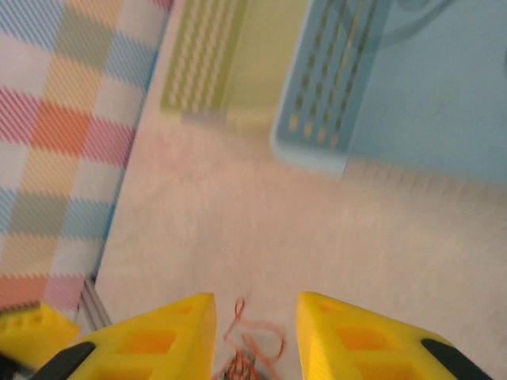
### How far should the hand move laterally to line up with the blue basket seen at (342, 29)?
Right by 66 mm

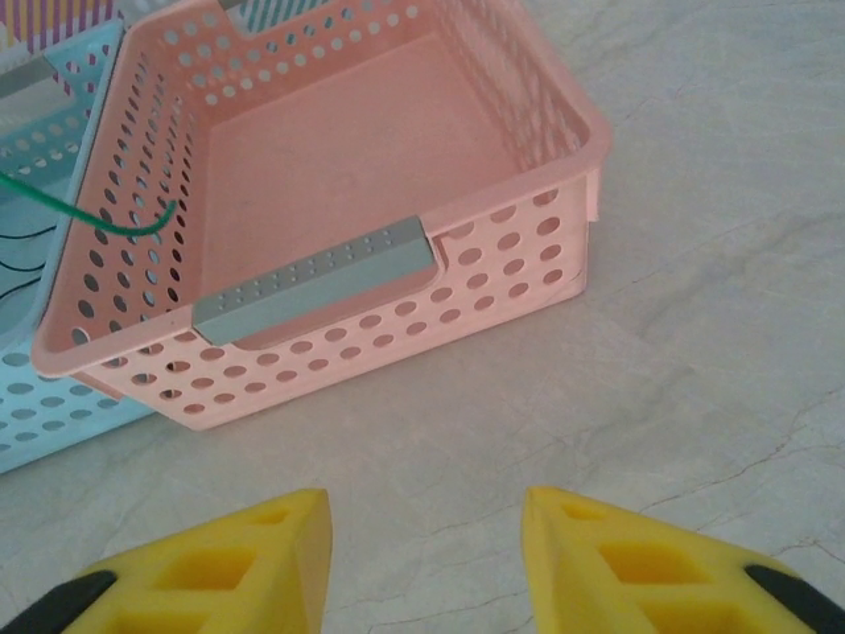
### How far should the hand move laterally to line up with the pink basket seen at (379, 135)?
Left by 26 mm

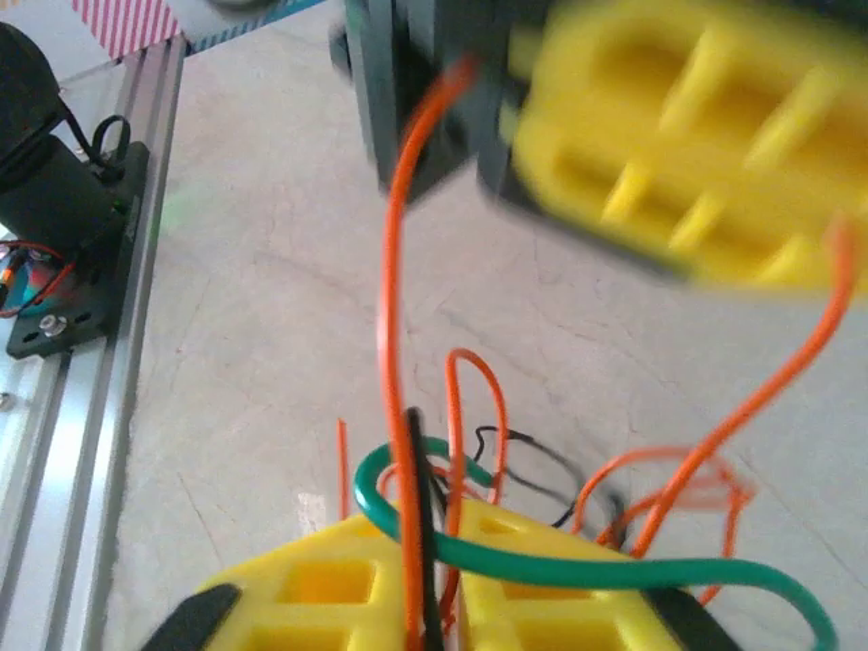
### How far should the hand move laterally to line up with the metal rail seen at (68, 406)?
Left by 198 mm

